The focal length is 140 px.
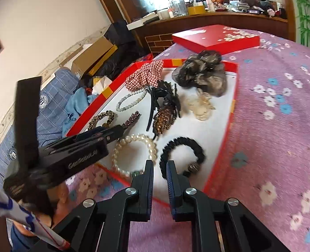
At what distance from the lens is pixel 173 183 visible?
8.7 cm

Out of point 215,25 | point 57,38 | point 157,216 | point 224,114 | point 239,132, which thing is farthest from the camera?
point 57,38

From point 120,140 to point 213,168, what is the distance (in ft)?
0.48

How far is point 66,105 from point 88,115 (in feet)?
2.93

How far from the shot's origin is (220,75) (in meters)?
0.20

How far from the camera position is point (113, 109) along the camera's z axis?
0.917 ft

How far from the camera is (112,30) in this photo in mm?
1014

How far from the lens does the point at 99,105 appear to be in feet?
0.96

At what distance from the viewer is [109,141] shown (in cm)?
17.3

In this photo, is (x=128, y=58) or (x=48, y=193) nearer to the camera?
(x=48, y=193)

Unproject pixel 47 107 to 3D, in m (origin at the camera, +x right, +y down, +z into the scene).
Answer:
(-0.901, -0.157, 0.888)

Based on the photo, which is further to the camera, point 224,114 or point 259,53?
point 259,53

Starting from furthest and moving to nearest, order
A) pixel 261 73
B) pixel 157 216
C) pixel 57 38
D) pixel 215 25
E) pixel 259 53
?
pixel 57 38 → pixel 215 25 → pixel 259 53 → pixel 261 73 → pixel 157 216

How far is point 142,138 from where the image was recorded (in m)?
0.20

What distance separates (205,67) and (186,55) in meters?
0.20

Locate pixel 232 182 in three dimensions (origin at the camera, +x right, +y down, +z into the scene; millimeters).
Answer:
(83, 61, 122)

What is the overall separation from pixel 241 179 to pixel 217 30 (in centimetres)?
49.1

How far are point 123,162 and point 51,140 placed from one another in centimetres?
112.3

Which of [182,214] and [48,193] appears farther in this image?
[48,193]

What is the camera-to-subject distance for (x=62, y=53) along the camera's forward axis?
1017 mm

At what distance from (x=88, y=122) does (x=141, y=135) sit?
14.8cm

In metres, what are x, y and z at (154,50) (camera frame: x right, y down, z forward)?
(-0.007, -0.656, 1.070)

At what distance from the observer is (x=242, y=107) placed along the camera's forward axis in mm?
179
